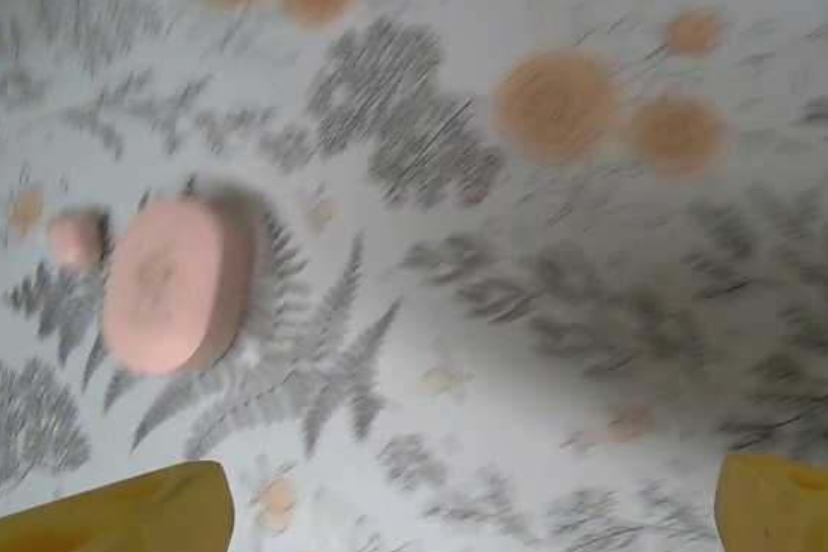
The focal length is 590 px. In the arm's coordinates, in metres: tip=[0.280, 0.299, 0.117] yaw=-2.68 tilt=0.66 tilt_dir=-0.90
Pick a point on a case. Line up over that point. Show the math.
Case: at (179, 285)
Where the gripper would land: (520, 433)
Offset right in the picture ≈ -0.109 m
Offset up in the picture ≈ 0.049 m
Picture right, in the arm's axes = (cos(yaw), sin(yaw)) = (cos(-2.68), sin(-2.68)) = (-0.895, -0.445)
Picture up, in the arm's axes = (-sin(yaw), cos(yaw)) = (0.445, -0.895)
Move = offset right × picture right + offset up × picture up = -0.109 × (-0.895, -0.445) + 0.049 × (0.445, -0.895) = (0.119, 0.005) m
Goal = tip + move = (0.280, 0.299) + (0.119, 0.005) = (0.399, 0.304) m
Length of the move = √(0.119² + 0.005²) = 0.119 m
Already lined up (within 0.02 m)? 0.119 ≥ 0.02, so no
